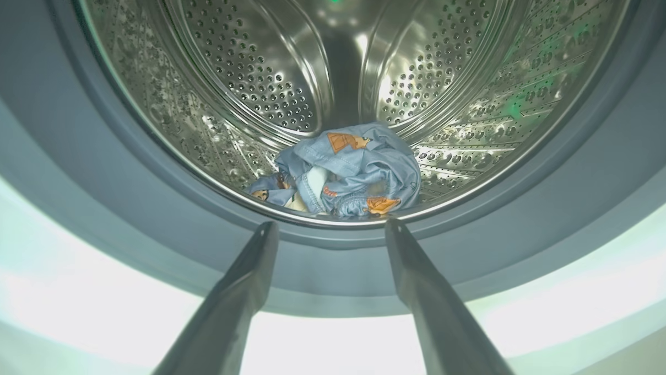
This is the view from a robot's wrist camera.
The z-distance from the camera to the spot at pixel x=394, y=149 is 27.3 centimetres.
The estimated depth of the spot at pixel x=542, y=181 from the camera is 18.1 centimetres.
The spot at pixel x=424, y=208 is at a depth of 23.4 centimetres.
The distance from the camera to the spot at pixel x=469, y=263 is 18.3 centimetres.
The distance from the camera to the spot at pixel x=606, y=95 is 15.1 centimetres.
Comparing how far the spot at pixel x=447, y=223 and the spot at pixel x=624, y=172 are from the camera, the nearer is the spot at pixel x=624, y=172.
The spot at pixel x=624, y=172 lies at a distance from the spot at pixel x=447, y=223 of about 11.0 centimetres.
